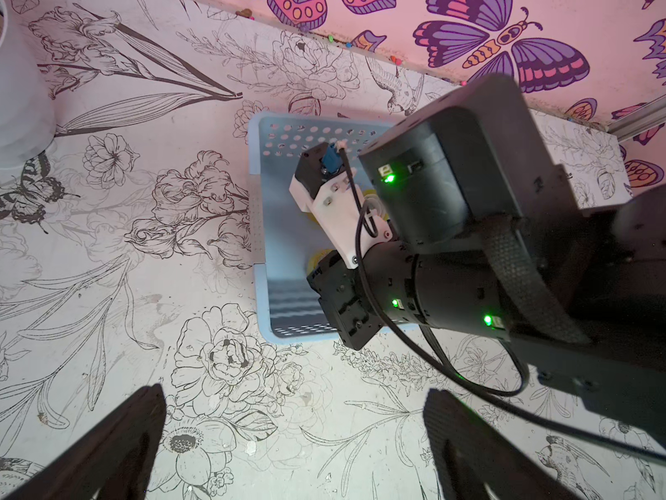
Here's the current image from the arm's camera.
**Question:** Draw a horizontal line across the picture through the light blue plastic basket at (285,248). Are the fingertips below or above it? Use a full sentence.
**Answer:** In the picture, the fingertips are below the light blue plastic basket at (285,248).

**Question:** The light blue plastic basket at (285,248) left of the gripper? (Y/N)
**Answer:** Y

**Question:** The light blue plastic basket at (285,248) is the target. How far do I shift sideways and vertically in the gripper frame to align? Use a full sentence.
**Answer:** To line the gripper up with the light blue plastic basket at (285,248) in its own frame, it should move 1.3 cm to the left and 6.9 cm down.

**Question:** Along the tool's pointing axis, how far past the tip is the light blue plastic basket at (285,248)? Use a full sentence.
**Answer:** In the pointing direction, the distance still to close between the jaws and the light blue plastic basket at (285,248) is 23.8 cm.

